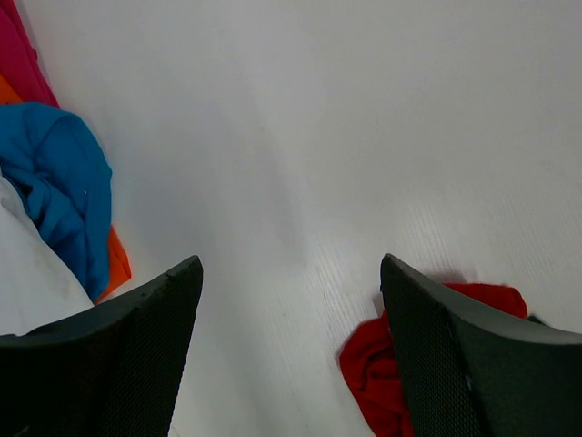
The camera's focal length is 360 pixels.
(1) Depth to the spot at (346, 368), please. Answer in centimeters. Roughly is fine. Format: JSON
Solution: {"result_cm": 36}
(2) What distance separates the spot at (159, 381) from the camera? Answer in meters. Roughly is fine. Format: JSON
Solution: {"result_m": 0.10}
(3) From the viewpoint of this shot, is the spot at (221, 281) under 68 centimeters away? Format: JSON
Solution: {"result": true}
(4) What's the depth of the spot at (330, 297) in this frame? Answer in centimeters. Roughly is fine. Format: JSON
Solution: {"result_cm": 36}
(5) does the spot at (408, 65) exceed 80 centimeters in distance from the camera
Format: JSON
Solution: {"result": false}
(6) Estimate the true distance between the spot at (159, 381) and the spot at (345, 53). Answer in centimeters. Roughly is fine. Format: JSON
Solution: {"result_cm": 35}
